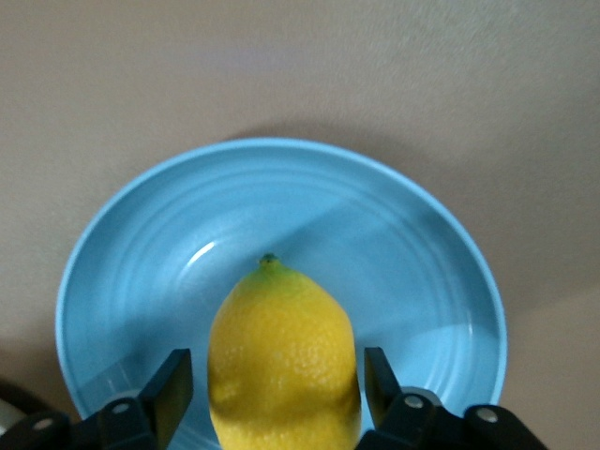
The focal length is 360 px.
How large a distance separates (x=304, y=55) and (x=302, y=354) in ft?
0.394

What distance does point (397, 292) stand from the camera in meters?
0.168

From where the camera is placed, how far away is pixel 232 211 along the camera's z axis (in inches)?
6.35

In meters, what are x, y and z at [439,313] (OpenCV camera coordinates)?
(0.062, 0.040, 0.165)

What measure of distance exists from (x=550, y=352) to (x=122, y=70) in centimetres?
24.7

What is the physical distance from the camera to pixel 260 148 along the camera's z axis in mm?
138

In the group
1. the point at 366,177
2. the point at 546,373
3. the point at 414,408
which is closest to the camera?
the point at 414,408

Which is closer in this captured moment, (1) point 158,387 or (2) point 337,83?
(1) point 158,387

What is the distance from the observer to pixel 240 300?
0.464 feet

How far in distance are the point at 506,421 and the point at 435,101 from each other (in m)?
0.121

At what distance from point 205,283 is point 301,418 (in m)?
0.081

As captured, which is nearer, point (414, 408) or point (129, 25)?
point (414, 408)

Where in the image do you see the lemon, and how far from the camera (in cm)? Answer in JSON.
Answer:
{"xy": [282, 355], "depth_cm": 12.5}

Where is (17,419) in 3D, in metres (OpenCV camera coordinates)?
(-0.156, 0.106, 0.197)

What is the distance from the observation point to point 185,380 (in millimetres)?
143

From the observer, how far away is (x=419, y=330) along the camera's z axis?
171 millimetres

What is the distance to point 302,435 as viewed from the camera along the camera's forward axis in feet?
0.385

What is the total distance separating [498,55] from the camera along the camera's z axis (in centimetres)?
14.8
